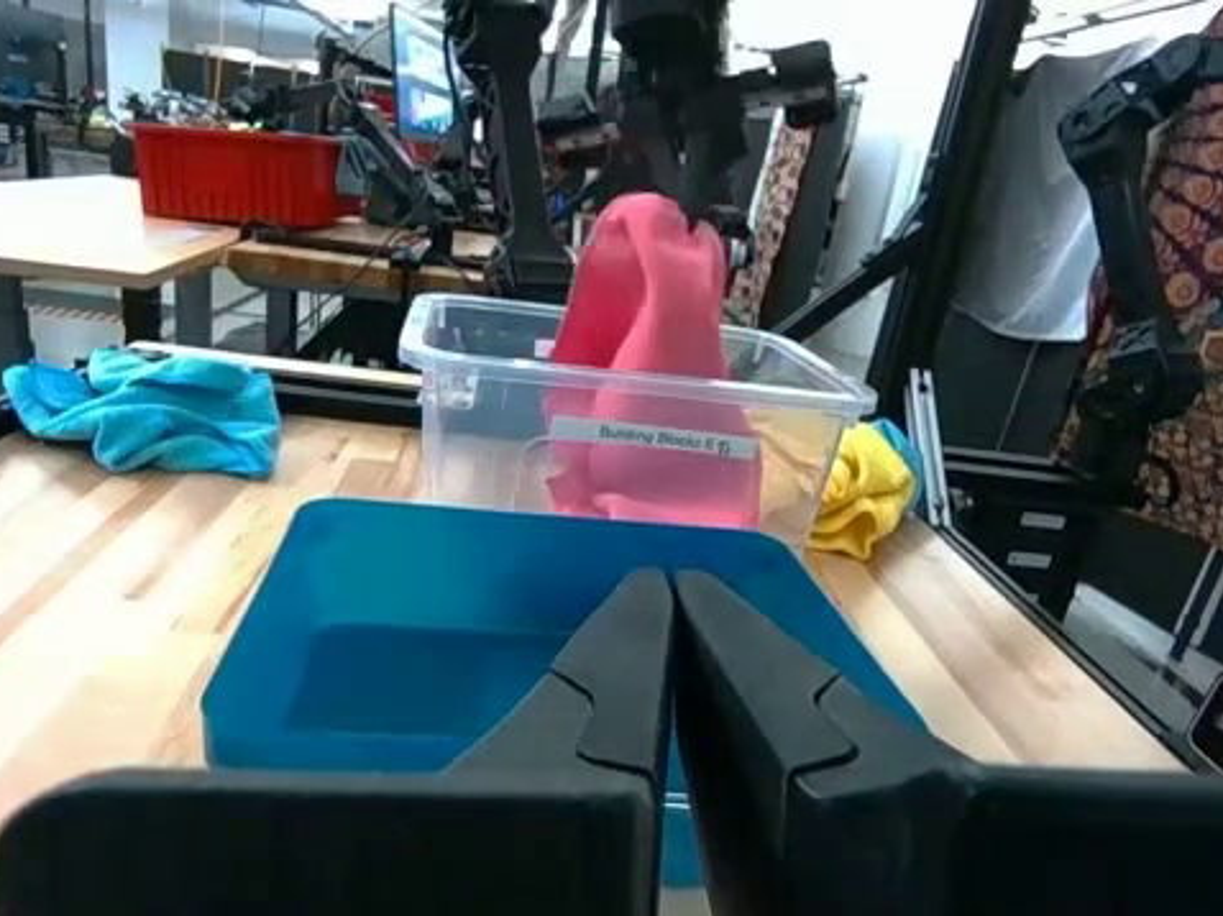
Seen from the camera, of the pink towel located at 661,464 and the blue towel located at 177,413 the further one is the blue towel.
The width of the blue towel located at 177,413 is 0.08 m.
A straight line from the pink towel located at 661,464 to the yellow towel located at 871,477 would be 0.28 m long.
